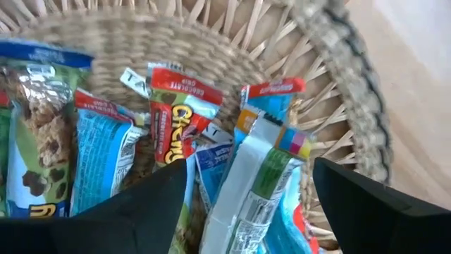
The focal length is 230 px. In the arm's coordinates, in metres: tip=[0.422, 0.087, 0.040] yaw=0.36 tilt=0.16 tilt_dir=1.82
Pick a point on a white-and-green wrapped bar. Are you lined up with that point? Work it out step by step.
White-and-green wrapped bar: pixel (257, 176)
Spot straight below the gripper: (249, 158)
Gap right in the picture ≈ 0.004 m
Gap up in the picture ≈ -0.009 m
Picture right, in the arm's axes = (cos(yaw), sin(yaw)) = (cos(0.36), sin(0.36)) = (0.936, 0.352)
Picture up, in the arm's axes = (-sin(yaw), cos(yaw)) = (-0.352, 0.936)
Move = gap right · picture right + gap up · picture up = 0.004 · (0.936, 0.352) + (-0.009) · (-0.352, 0.936) = (0.007, -0.007) m
Target = tip + move = (0.422, 0.087) + (0.007, -0.007) = (0.429, 0.080) m
Length of the move = √(0.007² + (-0.007)²) = 0.010 m
Lined up (within 0.02 m)? 0.010 < 0.02, so yes
